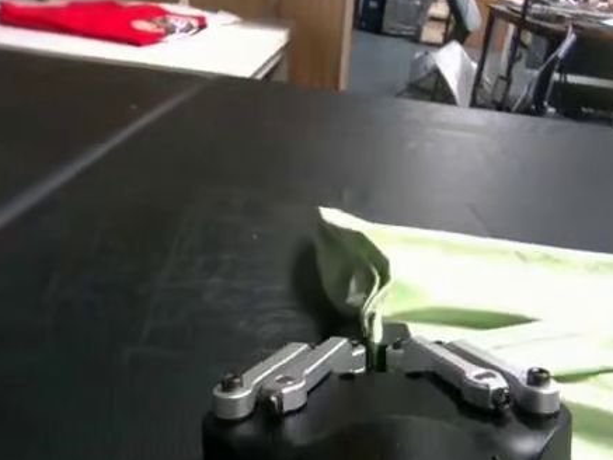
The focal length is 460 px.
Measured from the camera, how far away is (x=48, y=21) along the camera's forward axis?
748 millimetres

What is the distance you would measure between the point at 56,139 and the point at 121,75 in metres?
0.205

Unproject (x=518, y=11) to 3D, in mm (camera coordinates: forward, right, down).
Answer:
(2365, 1150, -1184)

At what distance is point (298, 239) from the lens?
0.298m

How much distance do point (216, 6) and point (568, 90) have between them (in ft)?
10.873

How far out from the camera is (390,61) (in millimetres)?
4660

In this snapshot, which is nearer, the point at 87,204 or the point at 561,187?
the point at 87,204

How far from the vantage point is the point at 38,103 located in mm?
476

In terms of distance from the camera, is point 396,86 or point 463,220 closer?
point 463,220

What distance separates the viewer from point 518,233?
0.322 metres

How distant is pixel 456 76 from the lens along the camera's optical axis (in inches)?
122.64

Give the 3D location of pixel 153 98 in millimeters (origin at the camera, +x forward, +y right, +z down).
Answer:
(515, -165, -143)

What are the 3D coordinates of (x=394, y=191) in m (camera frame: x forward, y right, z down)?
(0.365, 0.072, -0.031)

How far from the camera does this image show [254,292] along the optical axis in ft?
0.825

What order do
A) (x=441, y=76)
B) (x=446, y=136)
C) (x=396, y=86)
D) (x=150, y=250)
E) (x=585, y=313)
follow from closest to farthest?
(x=585, y=313), (x=150, y=250), (x=446, y=136), (x=441, y=76), (x=396, y=86)

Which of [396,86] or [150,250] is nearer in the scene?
[150,250]

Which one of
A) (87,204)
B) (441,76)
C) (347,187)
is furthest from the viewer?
(441,76)

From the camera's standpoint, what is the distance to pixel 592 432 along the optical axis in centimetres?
20.3

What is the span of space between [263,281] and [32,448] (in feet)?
0.403

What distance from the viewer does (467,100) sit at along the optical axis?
3.168m

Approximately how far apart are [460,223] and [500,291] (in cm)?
8.4

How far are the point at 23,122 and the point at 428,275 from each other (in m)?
0.382

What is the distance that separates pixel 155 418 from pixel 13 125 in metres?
0.348
